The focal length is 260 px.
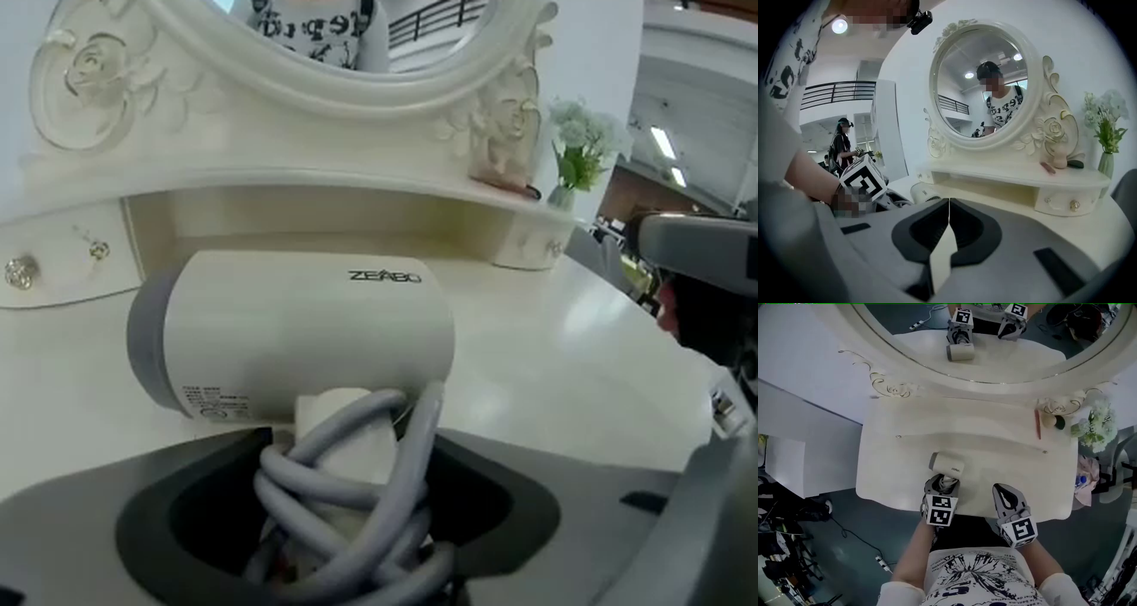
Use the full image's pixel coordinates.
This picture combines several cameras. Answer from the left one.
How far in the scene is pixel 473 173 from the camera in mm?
365

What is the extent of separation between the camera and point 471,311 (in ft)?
0.81

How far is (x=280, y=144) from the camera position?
23.8 centimetres

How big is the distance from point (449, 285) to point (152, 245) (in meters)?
0.29

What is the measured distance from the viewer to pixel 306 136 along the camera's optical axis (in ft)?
0.80

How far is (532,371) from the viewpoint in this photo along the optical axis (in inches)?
7.87

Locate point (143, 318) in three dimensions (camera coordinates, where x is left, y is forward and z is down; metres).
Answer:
(0.084, 0.071, 0.006)

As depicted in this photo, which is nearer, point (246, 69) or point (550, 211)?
point (246, 69)

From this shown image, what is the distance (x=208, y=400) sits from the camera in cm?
8.0

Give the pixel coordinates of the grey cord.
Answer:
[355,507]

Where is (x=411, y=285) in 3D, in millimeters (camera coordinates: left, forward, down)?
(-12, 97, -6)

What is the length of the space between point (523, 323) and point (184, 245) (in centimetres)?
36.4

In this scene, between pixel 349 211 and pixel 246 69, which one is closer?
pixel 246 69

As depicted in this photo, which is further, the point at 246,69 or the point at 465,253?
the point at 465,253

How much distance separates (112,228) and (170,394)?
154 millimetres

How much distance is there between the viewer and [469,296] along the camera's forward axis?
0.885 feet

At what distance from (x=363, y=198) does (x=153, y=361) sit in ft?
0.93

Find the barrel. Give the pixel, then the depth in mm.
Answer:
(292, 326), 85 mm

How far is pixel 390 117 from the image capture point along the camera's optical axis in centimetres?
26.5
